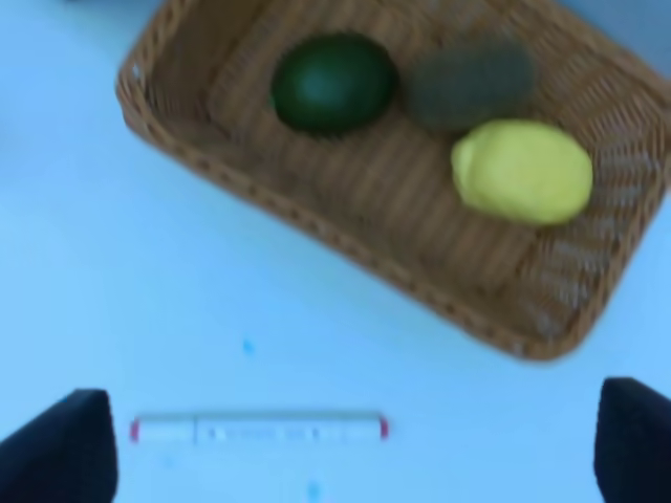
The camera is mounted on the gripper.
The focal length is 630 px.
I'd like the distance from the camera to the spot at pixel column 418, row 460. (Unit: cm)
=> About 43.0 cm
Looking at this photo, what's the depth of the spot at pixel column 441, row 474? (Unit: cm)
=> About 43.4 cm
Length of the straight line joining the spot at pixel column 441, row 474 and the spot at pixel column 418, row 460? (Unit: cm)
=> About 2.0 cm
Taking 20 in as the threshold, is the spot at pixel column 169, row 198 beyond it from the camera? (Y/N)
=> N
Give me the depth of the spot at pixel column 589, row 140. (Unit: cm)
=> About 41.1 cm
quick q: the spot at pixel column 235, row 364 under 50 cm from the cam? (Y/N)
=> Y
